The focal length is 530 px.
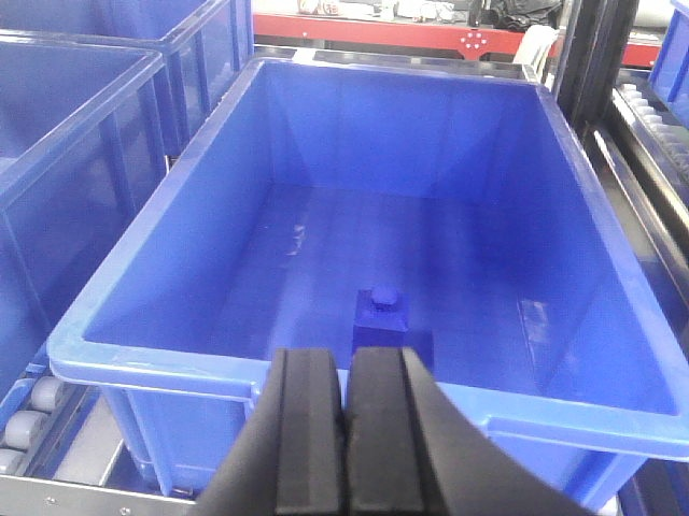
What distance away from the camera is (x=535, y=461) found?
1.031 ft

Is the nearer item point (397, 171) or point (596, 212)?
point (596, 212)

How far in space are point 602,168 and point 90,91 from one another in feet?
2.48

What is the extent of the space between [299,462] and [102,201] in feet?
1.82

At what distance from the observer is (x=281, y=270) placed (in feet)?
1.93

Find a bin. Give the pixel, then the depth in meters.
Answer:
(130,371), 0.276 meters

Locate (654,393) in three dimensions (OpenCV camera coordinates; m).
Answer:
(0.174, 0.087, 0.302)

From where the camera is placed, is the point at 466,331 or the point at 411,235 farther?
the point at 411,235

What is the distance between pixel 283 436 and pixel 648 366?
295mm

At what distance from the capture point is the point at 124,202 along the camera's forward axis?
61.6 cm

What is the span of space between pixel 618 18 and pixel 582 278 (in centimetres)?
66.8

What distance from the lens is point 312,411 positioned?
0.09 meters

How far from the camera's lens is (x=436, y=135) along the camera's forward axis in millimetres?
676

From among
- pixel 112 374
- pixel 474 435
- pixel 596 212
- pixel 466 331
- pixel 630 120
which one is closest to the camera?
pixel 474 435

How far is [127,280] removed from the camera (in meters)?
0.34

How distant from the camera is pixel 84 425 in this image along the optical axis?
1.341ft

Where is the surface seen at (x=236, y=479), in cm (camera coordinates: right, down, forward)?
(-1.5, 3.3, 7.4)

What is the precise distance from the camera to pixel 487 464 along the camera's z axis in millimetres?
74
